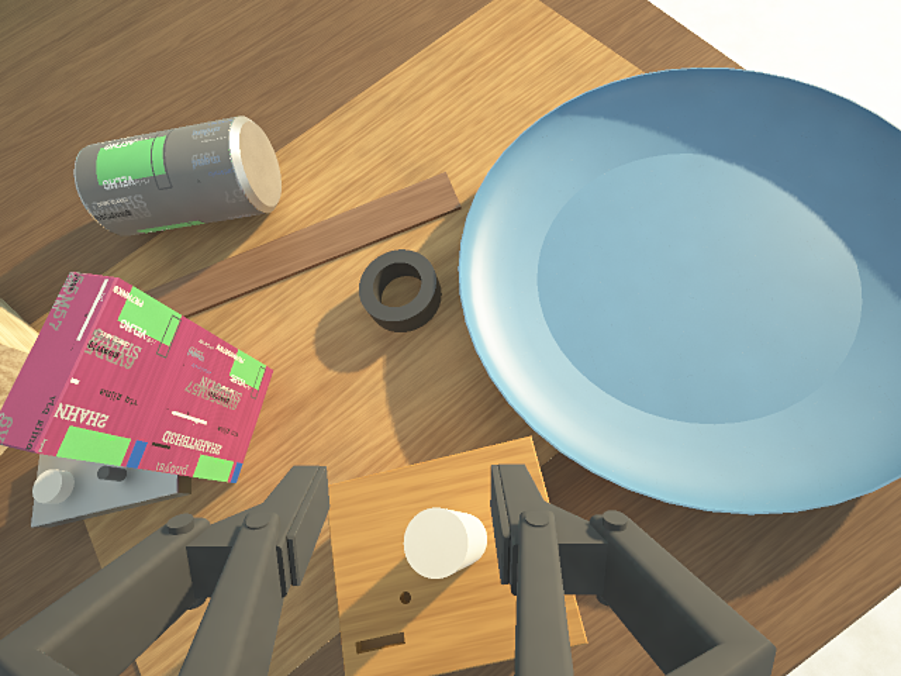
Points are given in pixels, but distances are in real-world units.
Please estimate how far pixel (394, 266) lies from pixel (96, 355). Around 0.173 m
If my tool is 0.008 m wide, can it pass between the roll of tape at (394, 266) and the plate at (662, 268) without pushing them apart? Yes
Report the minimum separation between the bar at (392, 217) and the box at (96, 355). Around 0.052 m
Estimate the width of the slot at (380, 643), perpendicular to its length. Around 0.004 m
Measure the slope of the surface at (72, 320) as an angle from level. Around 0°
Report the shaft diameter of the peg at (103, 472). Around 0.008 m
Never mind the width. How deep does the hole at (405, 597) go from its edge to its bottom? Around 0.006 m
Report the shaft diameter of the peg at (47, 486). Around 0.020 m
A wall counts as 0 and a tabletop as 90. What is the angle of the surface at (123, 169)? Around 67°
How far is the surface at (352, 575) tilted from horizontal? Around 0°
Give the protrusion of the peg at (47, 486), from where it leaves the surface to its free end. Around 0.009 m
